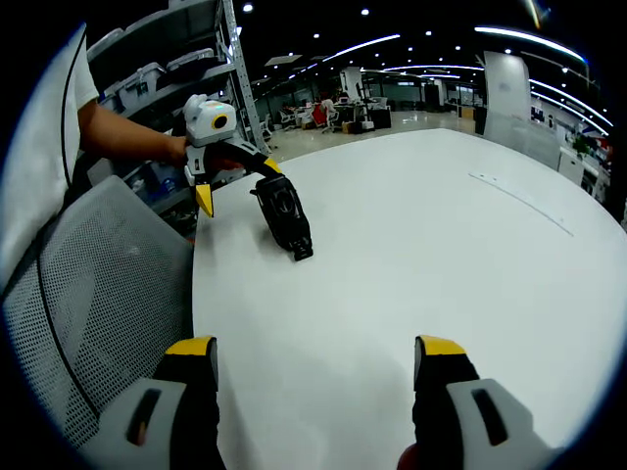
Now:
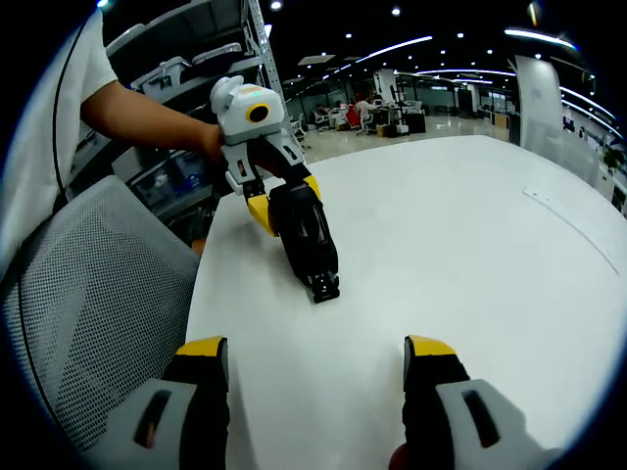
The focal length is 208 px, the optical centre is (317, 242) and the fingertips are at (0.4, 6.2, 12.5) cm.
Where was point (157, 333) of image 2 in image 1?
[163, 314]
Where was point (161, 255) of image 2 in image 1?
[160, 244]
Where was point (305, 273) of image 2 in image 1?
[286, 241]
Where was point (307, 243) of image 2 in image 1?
[287, 217]
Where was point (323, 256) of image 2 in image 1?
[299, 225]
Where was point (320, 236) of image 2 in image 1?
[296, 212]
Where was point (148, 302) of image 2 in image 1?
[152, 287]
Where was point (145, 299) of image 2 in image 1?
[149, 285]
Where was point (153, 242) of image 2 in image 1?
[152, 233]
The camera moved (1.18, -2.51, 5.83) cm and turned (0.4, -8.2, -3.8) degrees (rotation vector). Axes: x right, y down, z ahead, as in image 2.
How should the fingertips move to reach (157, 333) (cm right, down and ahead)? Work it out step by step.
Same point in image 1: (163, 314)
Lens distortion: too large to triangulate
Estimated depth: about 16.0 cm
Right of the camera: about -17.5 cm
Down from the camera: about 10.0 cm
From the fingertips = (right, down, depth) - fingertips = (-17.5, 10.0, 16.0) - (0.4, 6.2, 12.5) = (-17.9, 3.8, 3.5) cm
Would closing now pinch that exact spot? no
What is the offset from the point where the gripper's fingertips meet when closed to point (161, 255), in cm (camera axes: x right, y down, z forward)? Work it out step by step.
Same point in image 1: (160, 244)
Lens distortion: noticeable, but triangulation still works here
Corrected for the turn = (160, 244) rotated by (-0.4, 8.2, 3.8) degrees = (203, 237)
Parallax in x = 203 - 161 = 42 px
Pixels from centre = 203 - 317 = -114 px
Depth = (focal length * move right - pixels from centre * move ahead) / parallax = (208 * 1.18 - (-114) * 5.83) / 42 = (245.44 - (-664.62)) / 42 = 910.06 / 42 = 21.7 cm
Right of the camera: about -20.6 cm
Down from the camera: about 1.7 cm
From the fingertips = (right, down, depth) - fingertips = (-20.6, 1.7, 21.7) - (0.4, 6.2, 12.5) = (-21.0, -4.5, 9.2) cm
Would closing now pinch that exact spot? no
